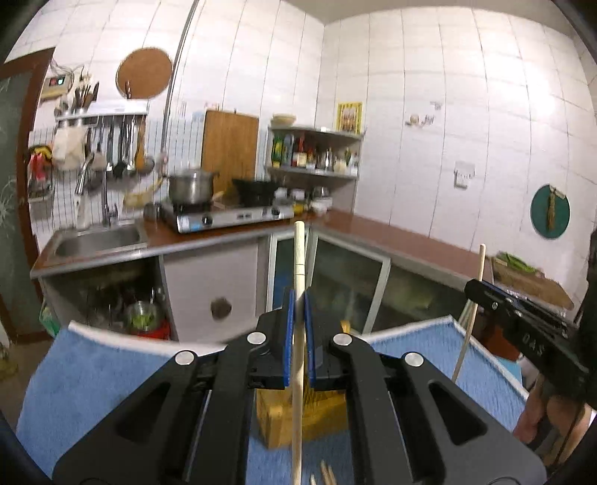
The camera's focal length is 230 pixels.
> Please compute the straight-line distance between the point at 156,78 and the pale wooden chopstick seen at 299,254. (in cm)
149.0 cm
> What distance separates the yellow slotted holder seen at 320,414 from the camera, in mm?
202 mm
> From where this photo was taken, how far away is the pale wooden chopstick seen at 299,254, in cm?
13.8 cm
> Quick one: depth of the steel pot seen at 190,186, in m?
1.006 m
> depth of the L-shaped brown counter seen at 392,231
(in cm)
144.3 cm
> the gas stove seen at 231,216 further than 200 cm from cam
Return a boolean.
false
